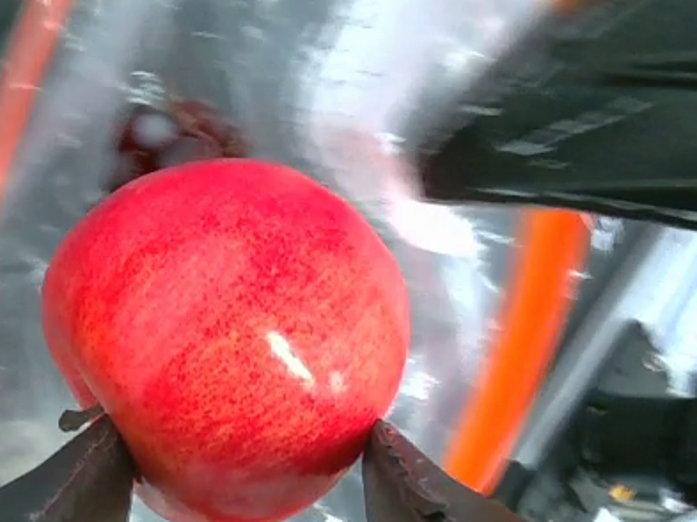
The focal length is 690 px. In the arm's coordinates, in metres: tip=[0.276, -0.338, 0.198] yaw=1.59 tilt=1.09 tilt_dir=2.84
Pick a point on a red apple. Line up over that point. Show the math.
Red apple: pixel (227, 308)
Where the gripper would land: (250, 438)
Error right in the image ≈ -0.019 m
Error up in the image ≈ 0.022 m
Image right, in the arm's axes = (cos(yaw), sin(yaw)) = (cos(1.59), sin(1.59)) = (-0.019, 1.000)
Image up, in the arm's axes = (-sin(yaw), cos(yaw)) = (-1.000, -0.019)
Move = error right × image right + error up × image up = -0.019 × (-0.019, 1.000) + 0.022 × (-1.000, -0.019) = (-0.022, -0.019) m
New position = tip + move = (0.276, -0.338) + (-0.022, -0.019) = (0.254, -0.357) m
Length of the move = √((-0.022)² + (-0.019)²) = 0.029 m
Lined up before moving (within 0.02 m)? 0.029 ≥ 0.02, so no
